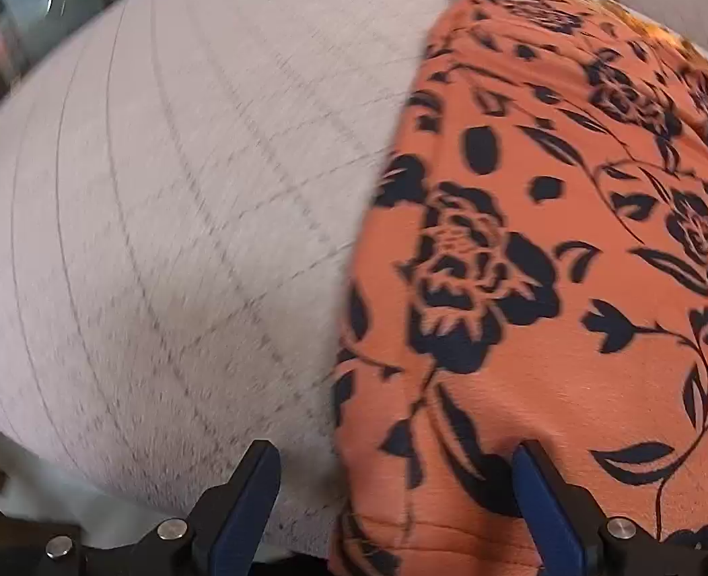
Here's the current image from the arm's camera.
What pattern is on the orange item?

Dark flowers and leaves

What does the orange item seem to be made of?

Woven or knitted fabric

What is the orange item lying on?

The orange item is lying on a pale, padded-looking surface.

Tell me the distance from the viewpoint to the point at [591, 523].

0.065 m.

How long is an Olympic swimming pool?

50 metres

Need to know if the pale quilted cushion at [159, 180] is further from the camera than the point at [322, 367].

Yes.

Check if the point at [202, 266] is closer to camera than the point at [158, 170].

Yes.

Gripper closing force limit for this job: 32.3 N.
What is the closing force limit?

The closing force limit is 32.3 N.

